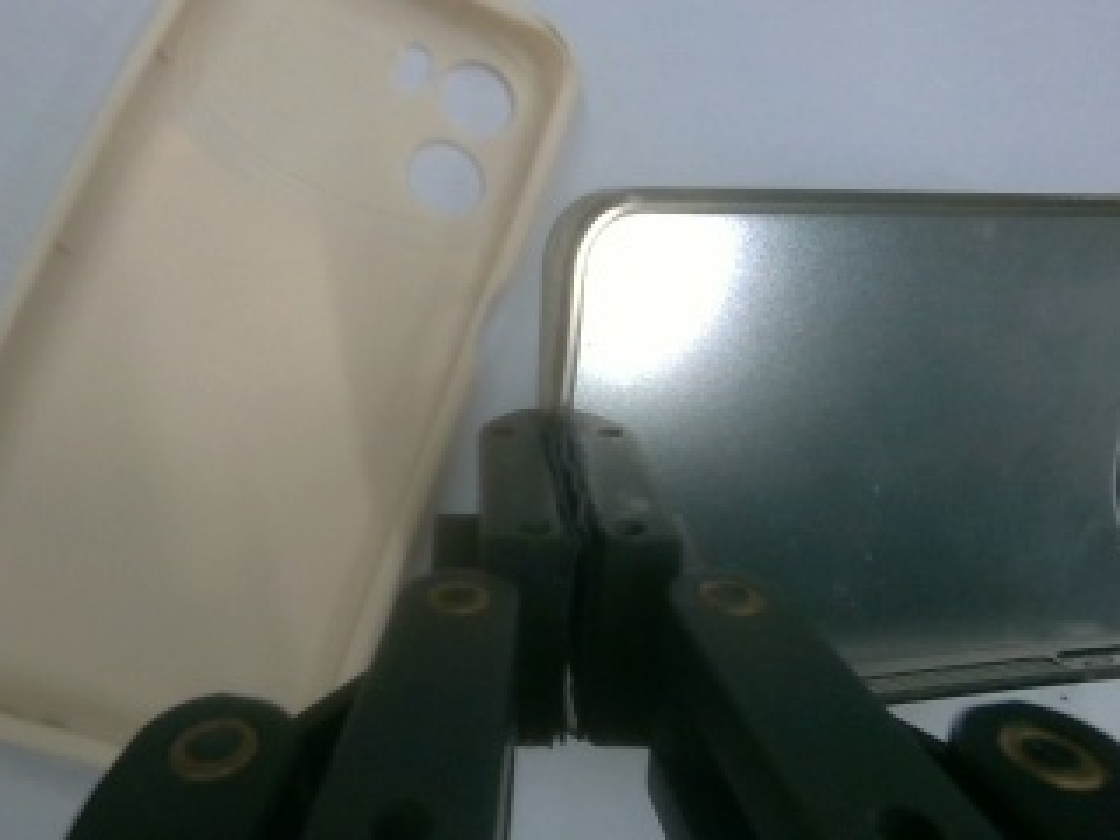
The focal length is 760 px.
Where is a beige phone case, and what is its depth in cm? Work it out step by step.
Pixel: (194, 439)
Edges: (19, 287), (442, 443)
Size in the image = sqrt((442 - 19)^2 + (443 - 287)^2) = 451 px
Actual size: about 8.6 cm
Depth = focal length * actual size / size in the image = 760 * 8.6 / 451 = 14.5 cm
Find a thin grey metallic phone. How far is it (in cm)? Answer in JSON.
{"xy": [876, 439], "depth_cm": 14.4}
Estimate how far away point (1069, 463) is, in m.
0.160
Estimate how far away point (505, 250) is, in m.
0.167
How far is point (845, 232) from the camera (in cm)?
13.0
